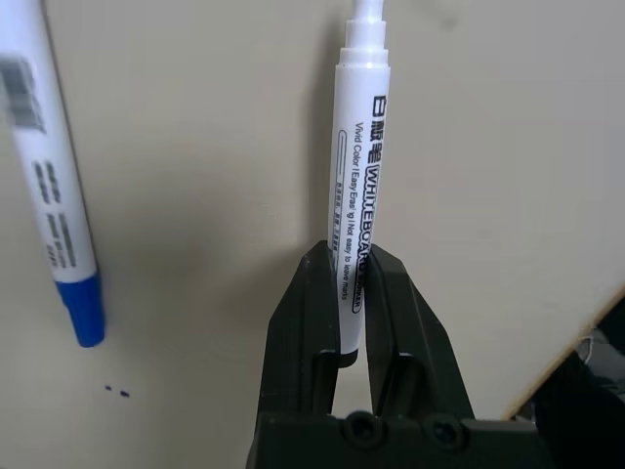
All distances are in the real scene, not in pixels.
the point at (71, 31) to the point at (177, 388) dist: 0.151 meters
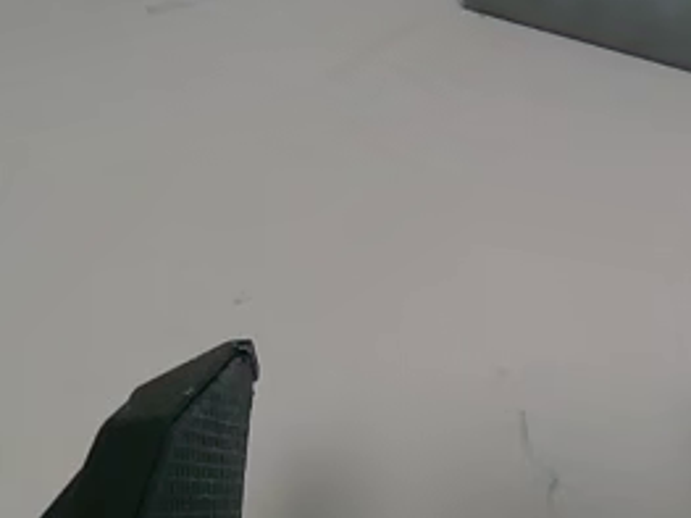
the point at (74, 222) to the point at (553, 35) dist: 0.145 meters
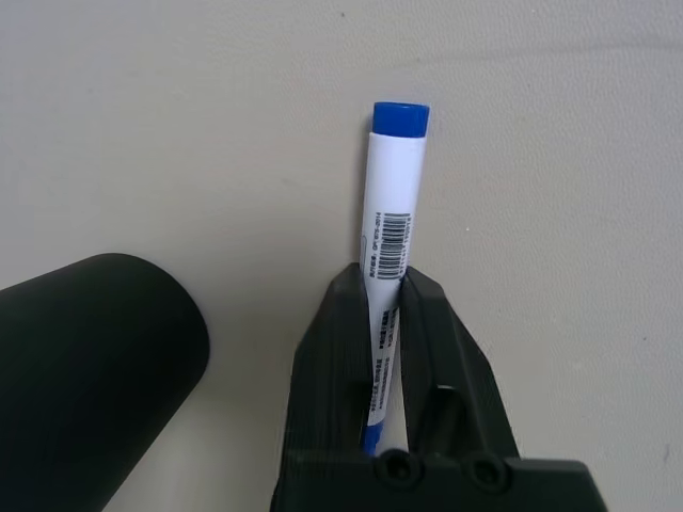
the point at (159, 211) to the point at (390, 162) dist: 0.085 meters
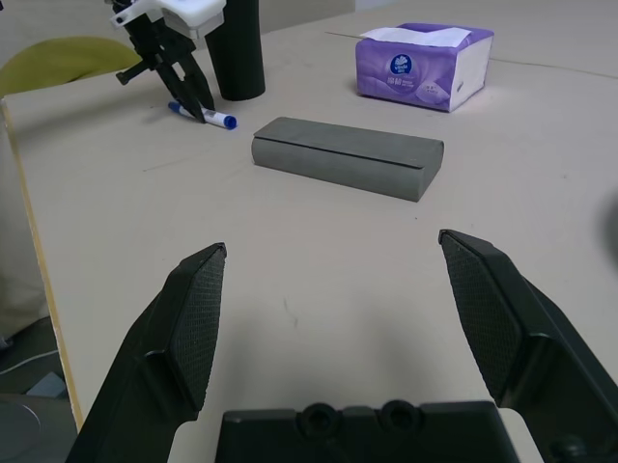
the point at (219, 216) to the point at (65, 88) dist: 0.531 meters
